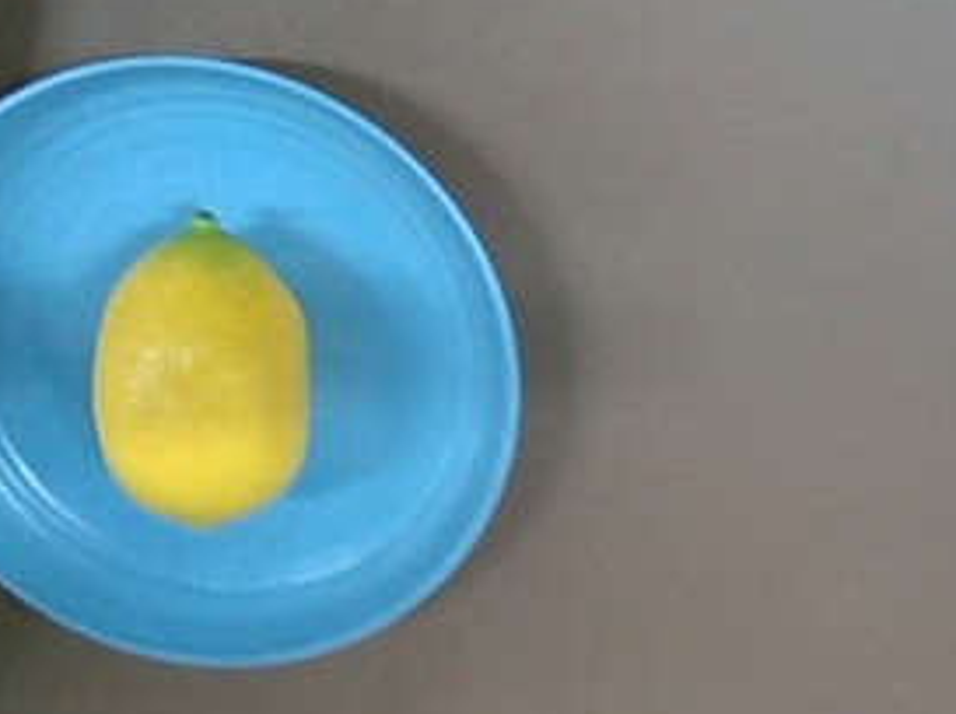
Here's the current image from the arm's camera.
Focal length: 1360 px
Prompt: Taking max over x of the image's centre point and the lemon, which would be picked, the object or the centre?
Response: the centre

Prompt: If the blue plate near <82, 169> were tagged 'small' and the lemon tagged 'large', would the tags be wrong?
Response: yes

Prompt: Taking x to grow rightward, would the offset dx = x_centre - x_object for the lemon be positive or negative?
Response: positive

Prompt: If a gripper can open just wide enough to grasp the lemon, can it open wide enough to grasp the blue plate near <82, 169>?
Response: no

